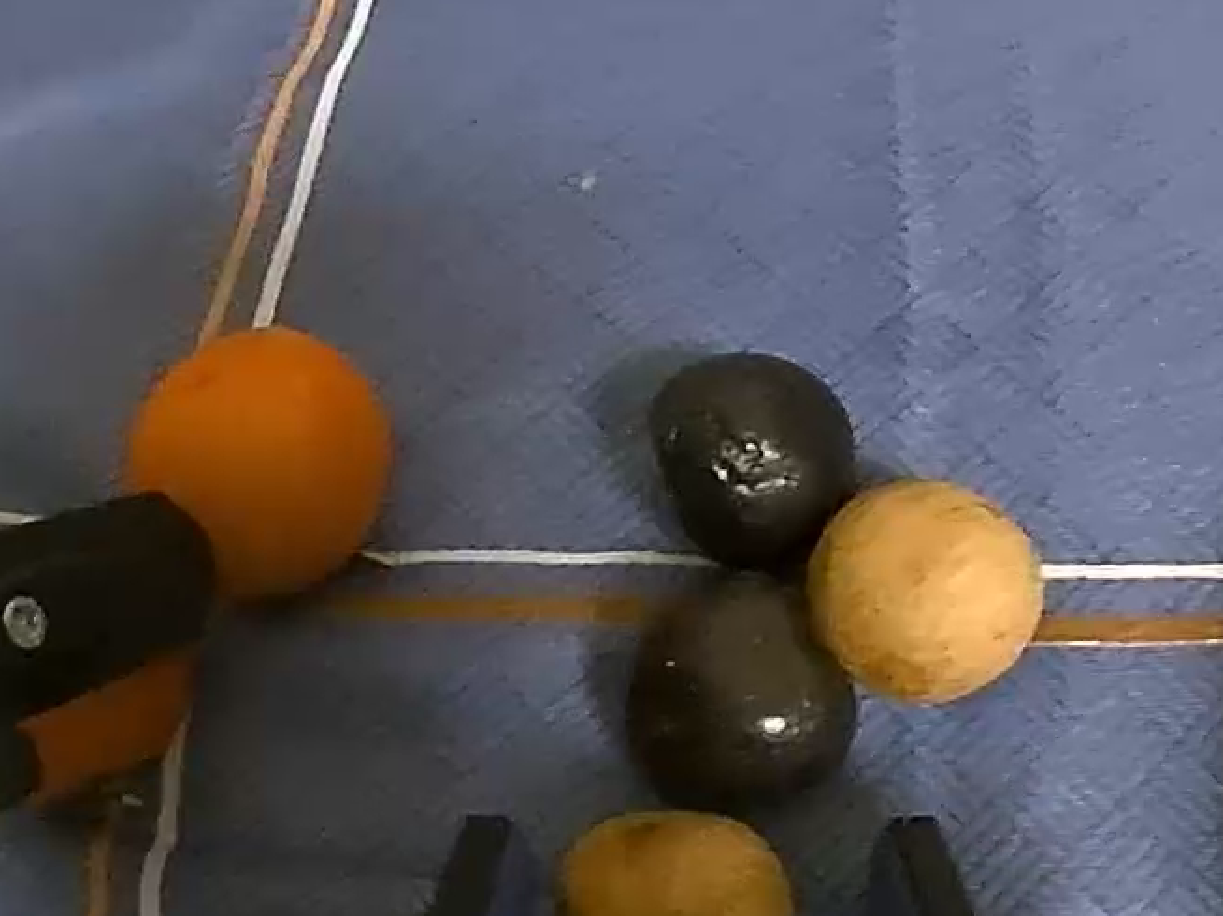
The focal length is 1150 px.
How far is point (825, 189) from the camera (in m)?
0.164
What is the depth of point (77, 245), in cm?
18.6
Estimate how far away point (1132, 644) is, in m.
0.135
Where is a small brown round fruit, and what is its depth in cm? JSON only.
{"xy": [928, 591], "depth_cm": 12.2}
